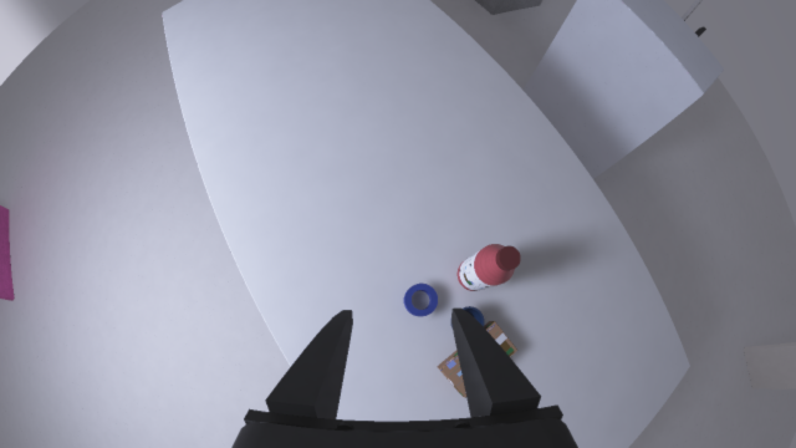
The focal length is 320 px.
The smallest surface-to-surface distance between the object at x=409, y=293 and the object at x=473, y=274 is 0.047m.
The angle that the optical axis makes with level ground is 73°.
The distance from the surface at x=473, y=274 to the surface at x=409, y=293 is 0.107m.
